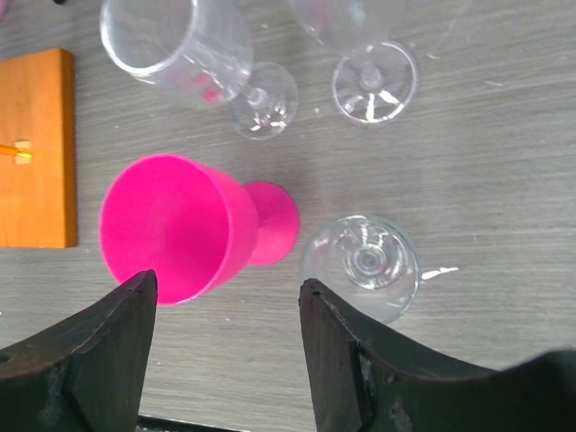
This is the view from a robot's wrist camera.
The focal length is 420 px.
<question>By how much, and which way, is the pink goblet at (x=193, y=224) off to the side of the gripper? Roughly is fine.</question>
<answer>Roughly 3 cm to the left for the pink goblet at (x=193, y=224).</answer>
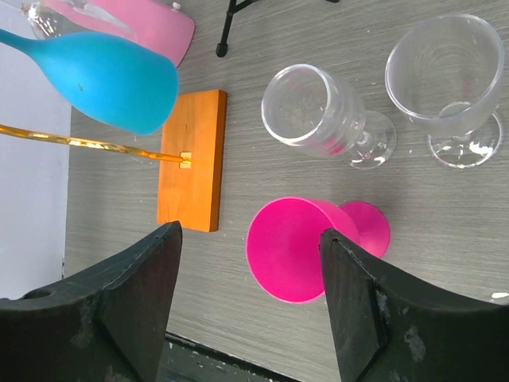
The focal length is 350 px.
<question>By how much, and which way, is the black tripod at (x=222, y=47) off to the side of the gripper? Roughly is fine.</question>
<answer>Roughly 5 cm to the left for the black tripod at (x=222, y=47).</answer>
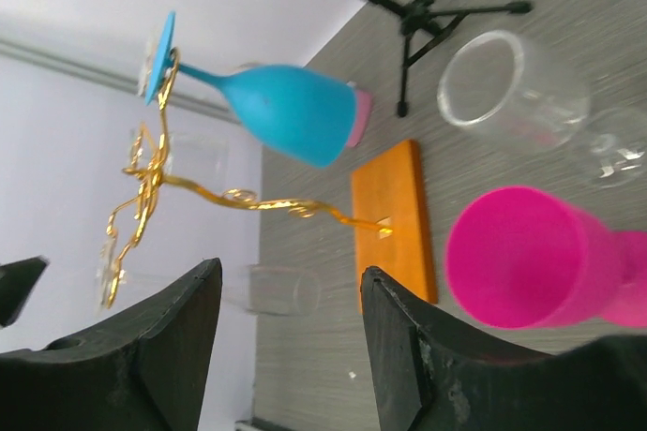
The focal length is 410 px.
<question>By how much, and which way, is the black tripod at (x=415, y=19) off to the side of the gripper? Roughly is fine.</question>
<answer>Roughly 14 cm to the right for the black tripod at (x=415, y=19).</answer>
